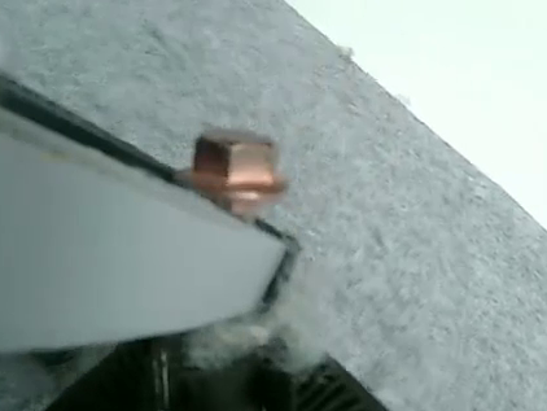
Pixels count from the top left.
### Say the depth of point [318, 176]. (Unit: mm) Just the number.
354

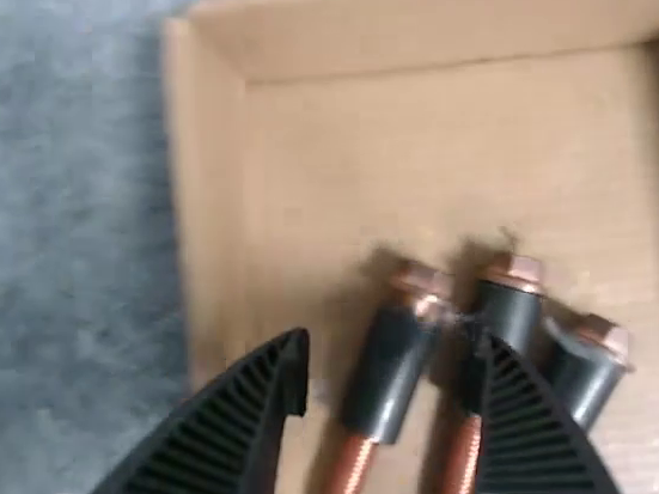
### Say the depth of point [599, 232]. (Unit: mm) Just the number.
157

